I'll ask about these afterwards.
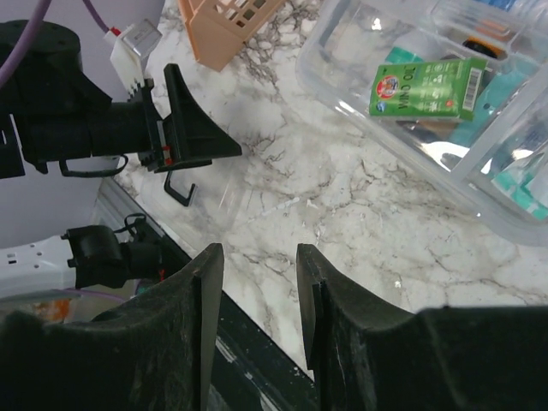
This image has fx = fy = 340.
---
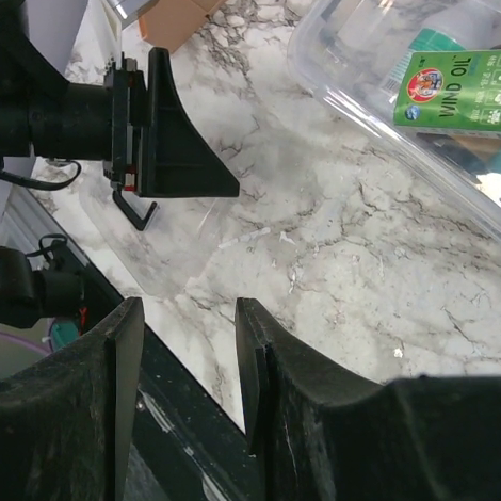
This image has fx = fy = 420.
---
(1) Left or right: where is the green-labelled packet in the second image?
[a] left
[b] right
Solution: [b] right
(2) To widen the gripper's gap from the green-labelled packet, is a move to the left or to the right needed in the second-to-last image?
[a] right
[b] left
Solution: [b] left
